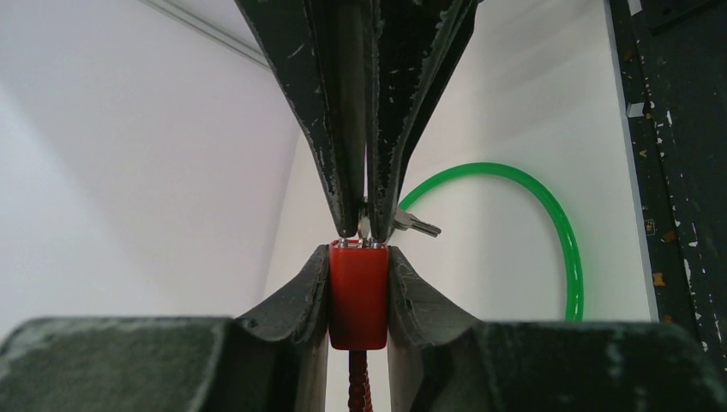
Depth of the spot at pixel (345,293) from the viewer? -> The spot at pixel (345,293) sits about 4 in away.
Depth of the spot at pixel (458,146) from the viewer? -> The spot at pixel (458,146) sits about 18 in away.
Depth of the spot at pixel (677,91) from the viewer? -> The spot at pixel (677,91) sits about 11 in away.
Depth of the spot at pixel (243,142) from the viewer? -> The spot at pixel (243,142) sits about 34 in away.
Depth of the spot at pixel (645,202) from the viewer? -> The spot at pixel (645,202) sits about 11 in away.
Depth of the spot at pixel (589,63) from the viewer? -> The spot at pixel (589,63) sits about 14 in away.
